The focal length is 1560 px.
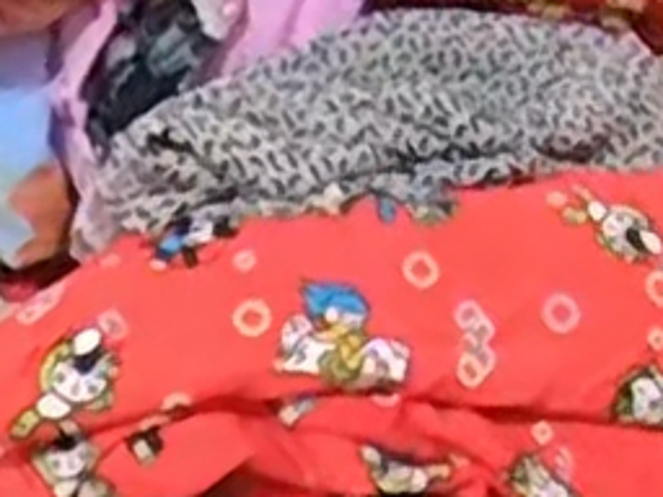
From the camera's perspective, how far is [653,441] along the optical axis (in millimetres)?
556

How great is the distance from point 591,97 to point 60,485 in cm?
25.8

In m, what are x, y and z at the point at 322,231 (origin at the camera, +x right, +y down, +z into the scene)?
(-0.003, -0.006, 0.558)

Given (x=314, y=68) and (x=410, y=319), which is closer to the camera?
(x=410, y=319)

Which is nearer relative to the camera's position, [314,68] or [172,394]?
[172,394]

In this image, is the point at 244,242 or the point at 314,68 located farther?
the point at 314,68

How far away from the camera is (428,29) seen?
0.638m

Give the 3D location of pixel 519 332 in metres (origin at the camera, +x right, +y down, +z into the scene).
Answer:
(0.067, 0.030, 0.551)

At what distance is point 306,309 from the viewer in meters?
0.539

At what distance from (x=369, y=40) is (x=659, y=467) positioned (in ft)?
0.674

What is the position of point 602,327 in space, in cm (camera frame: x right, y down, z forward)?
(9.7, 2.8, 55.6)

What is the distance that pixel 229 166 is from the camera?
1.838ft

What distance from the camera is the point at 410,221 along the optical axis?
571 millimetres

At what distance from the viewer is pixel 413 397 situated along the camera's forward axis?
0.543 meters

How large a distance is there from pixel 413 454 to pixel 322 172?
10.8 centimetres

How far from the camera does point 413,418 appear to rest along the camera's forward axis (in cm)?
54.3

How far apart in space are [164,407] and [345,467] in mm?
65

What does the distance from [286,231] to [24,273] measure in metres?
0.117

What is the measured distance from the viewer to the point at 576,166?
613 mm

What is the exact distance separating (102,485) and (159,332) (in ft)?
0.183

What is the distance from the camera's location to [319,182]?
568 mm
